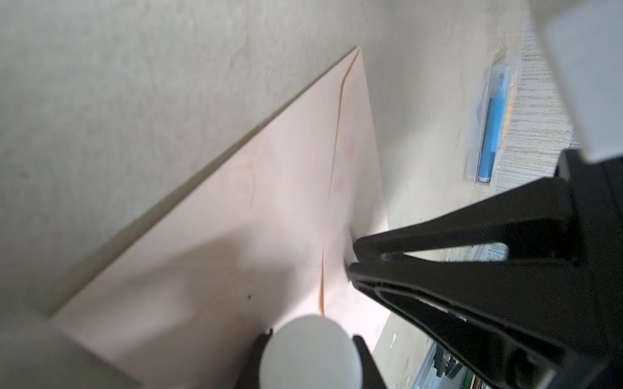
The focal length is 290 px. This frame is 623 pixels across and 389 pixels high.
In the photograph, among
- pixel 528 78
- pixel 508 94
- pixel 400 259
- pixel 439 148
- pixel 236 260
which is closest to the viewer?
pixel 236 260

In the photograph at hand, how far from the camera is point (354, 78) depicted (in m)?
0.107

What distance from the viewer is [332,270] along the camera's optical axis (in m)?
0.123

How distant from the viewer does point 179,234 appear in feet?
0.220

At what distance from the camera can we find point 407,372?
0.895ft

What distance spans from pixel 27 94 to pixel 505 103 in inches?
16.25

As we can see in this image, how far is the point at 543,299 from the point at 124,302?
10.4cm

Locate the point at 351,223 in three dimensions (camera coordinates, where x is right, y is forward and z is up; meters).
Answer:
(0.017, 0.128, -0.012)

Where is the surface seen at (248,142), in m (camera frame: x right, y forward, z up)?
(-0.017, 0.076, 0.013)

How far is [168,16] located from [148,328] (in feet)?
0.206

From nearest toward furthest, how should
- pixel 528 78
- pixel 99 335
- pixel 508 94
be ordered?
pixel 99 335
pixel 508 94
pixel 528 78

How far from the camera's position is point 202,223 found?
7.1 centimetres

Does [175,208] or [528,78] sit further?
[528,78]

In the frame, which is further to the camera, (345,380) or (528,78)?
(528,78)

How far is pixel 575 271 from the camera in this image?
80mm

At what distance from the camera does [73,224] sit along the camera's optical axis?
0.051 m

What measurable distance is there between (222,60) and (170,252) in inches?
1.69

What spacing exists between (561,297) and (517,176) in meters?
0.670

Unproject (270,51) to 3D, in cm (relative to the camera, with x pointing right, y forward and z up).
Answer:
(-1.1, 7.5, 3.5)

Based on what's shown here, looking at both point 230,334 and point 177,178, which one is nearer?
point 177,178

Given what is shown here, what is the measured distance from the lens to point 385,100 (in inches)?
5.16

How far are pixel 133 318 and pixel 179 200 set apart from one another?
26mm

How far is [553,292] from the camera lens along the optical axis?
3.09 inches
